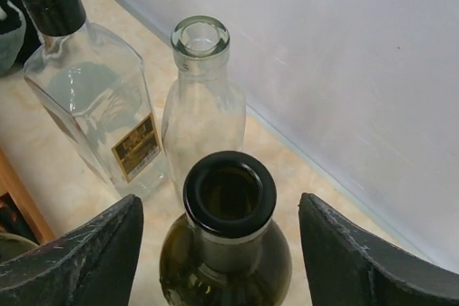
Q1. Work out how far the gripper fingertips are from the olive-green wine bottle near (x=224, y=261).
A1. 0.022 metres

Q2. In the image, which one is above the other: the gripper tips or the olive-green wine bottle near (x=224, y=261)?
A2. the gripper tips

